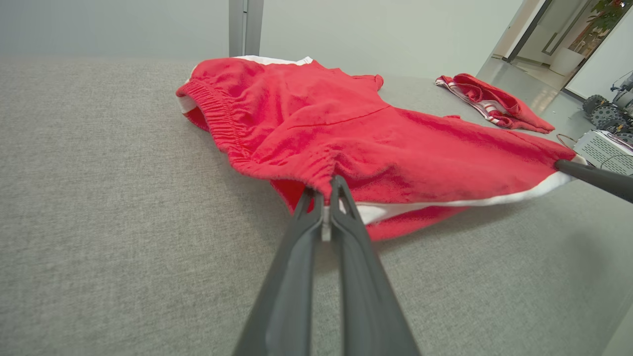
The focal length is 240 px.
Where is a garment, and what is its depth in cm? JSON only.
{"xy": [504, 110], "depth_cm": 40.5}
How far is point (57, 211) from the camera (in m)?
0.13
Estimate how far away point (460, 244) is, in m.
0.19
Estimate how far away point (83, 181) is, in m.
0.15
